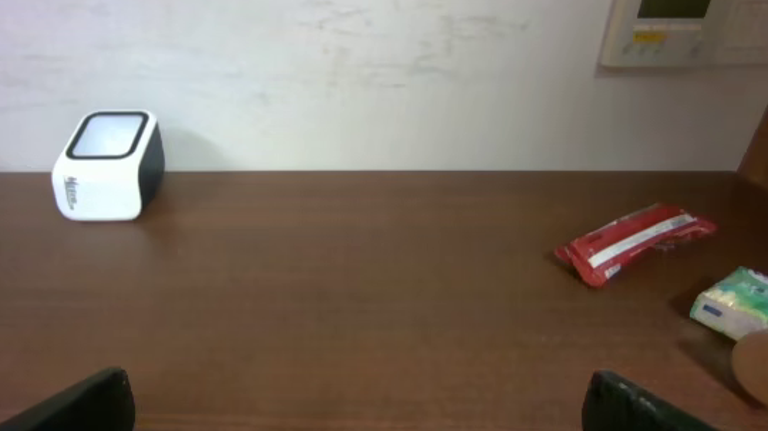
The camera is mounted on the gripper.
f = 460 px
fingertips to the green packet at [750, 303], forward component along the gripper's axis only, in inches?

8.5

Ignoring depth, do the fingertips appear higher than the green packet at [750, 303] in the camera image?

no

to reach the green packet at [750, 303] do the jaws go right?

yes

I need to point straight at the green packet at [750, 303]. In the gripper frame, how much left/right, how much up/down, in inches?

right: 11.5 and down: 4.9

